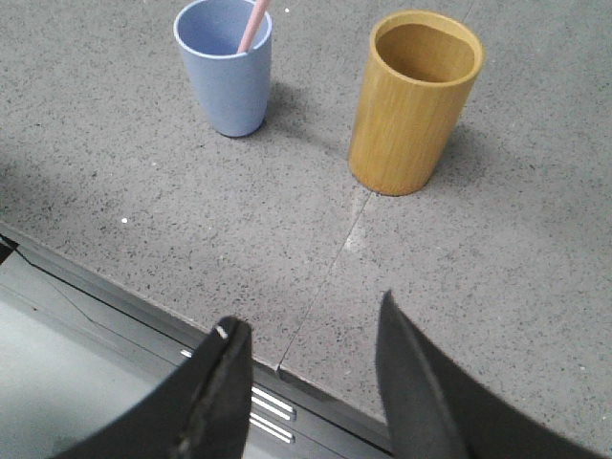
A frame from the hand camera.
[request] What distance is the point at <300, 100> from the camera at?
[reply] approximately 0.486 m
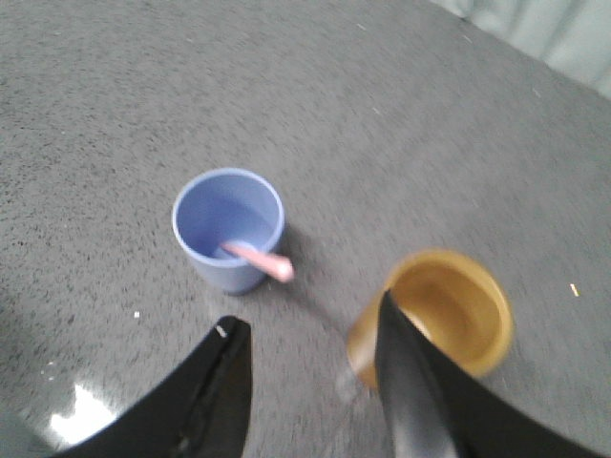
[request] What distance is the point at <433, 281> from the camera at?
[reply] approximately 0.337 m
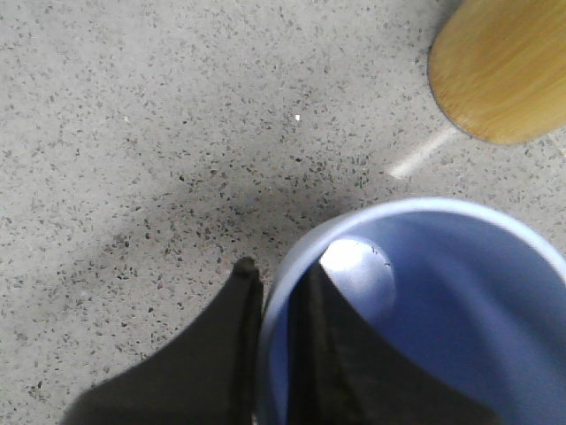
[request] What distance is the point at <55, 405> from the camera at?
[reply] approximately 0.202 m
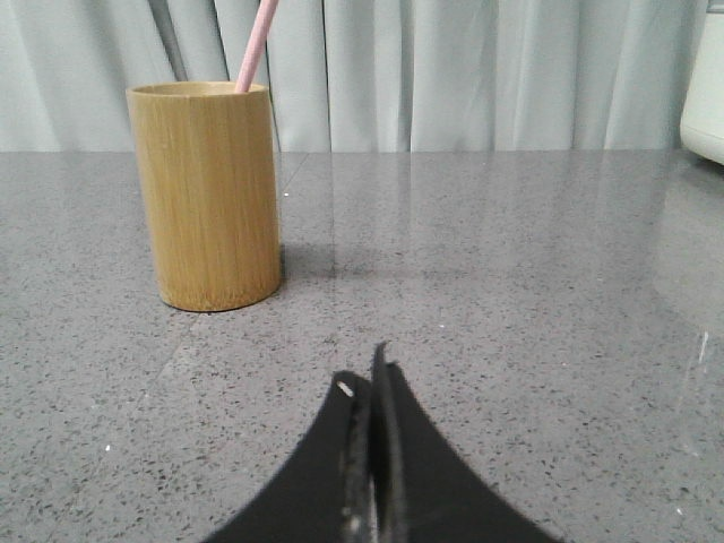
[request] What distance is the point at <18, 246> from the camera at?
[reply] approximately 0.460 m
